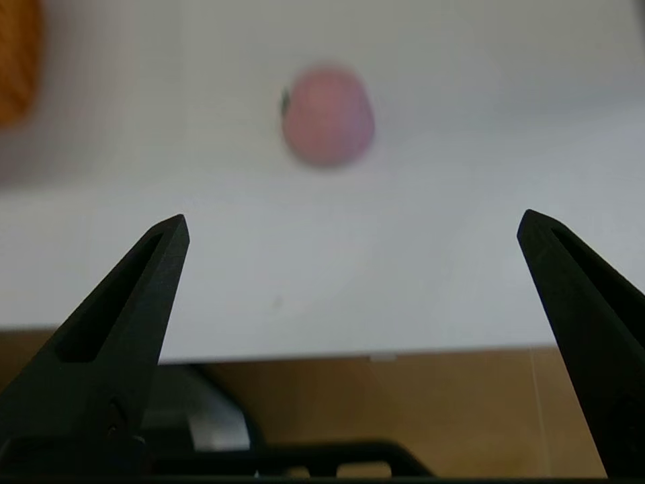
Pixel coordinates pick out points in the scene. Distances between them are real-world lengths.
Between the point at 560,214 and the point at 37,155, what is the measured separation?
0.382 m

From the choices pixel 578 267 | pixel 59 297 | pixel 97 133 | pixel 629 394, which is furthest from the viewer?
pixel 97 133

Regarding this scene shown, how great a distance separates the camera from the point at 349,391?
718mm

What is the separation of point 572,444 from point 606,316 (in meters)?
0.788

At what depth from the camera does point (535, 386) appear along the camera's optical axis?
2.415ft

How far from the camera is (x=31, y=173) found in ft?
1.000

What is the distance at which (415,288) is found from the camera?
295mm

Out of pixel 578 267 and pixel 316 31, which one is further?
pixel 316 31

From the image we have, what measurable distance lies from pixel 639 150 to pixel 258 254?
30.0cm

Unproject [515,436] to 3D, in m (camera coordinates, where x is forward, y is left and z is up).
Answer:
(0.711, -0.316, -0.319)

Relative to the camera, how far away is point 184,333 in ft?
0.914

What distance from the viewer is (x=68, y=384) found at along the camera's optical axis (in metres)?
0.069

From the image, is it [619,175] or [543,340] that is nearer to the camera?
[543,340]

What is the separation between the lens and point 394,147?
1.068 ft

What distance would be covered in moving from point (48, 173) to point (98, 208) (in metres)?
0.048

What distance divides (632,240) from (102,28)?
43.5cm

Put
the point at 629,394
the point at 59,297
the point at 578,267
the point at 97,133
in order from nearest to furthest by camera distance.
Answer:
the point at 629,394
the point at 578,267
the point at 59,297
the point at 97,133

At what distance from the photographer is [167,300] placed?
0.106 meters

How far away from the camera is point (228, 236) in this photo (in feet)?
0.981

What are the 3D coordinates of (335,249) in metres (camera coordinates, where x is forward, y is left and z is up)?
(0.301, -0.009, -0.005)

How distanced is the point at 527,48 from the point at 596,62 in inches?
2.26

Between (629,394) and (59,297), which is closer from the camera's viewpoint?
(629,394)

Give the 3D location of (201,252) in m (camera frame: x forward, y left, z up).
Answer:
(0.295, 0.083, -0.007)
